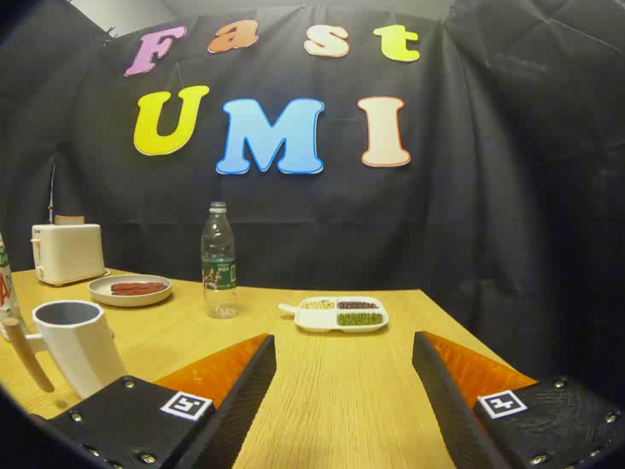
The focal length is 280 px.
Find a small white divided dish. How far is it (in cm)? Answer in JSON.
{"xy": [317, 320], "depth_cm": 39.0}
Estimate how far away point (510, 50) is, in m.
0.62
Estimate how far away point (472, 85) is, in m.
0.74
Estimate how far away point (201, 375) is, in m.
0.09
